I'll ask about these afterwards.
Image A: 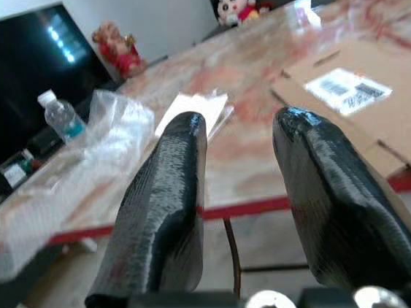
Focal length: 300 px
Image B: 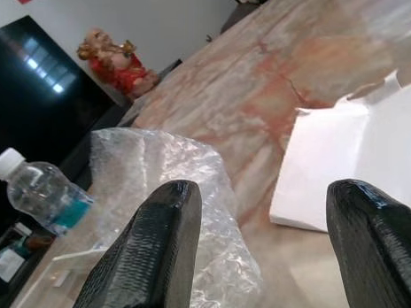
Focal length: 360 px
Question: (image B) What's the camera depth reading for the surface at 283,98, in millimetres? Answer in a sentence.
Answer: Measured from the camera, the surface at 283,98 is 378 mm away.

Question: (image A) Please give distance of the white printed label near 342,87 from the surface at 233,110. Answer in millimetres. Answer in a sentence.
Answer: The segment joining the white printed label near 342,87 and the surface at 233,110 has a length of 143 mm.

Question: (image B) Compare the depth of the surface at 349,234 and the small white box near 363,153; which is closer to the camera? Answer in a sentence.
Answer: Of the surface at 349,234 and the small white box near 363,153, the one in front from the camera's view is the surface at 349,234.

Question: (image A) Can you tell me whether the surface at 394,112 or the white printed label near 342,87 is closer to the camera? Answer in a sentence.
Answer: Of the surface at 394,112 and the white printed label near 342,87, the one in front from the camera's view is the surface at 394,112.

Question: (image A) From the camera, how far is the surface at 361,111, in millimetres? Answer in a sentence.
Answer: The estimated depth of the surface at 361,111 from the camera is 245 mm.

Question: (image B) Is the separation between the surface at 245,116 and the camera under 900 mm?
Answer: Yes.

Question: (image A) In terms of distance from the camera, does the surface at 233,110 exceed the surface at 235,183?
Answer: Yes.

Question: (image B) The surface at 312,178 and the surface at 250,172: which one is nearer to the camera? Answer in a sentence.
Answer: Of the surface at 312,178 and the surface at 250,172, the one in front from the camera's view is the surface at 312,178.

